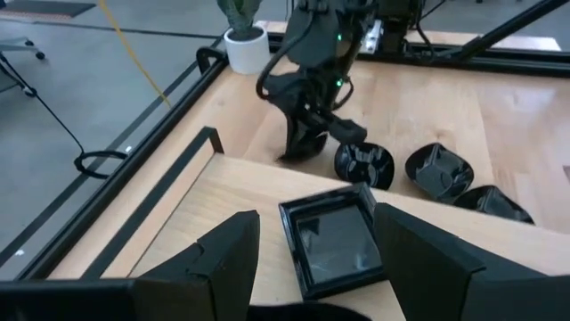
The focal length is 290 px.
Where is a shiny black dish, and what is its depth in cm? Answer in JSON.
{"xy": [440, 172], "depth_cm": 39.5}
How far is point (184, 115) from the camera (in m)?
0.566
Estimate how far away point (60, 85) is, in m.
2.369
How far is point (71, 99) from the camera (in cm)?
221.2
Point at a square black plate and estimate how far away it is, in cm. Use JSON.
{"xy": [327, 218], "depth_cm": 19.5}
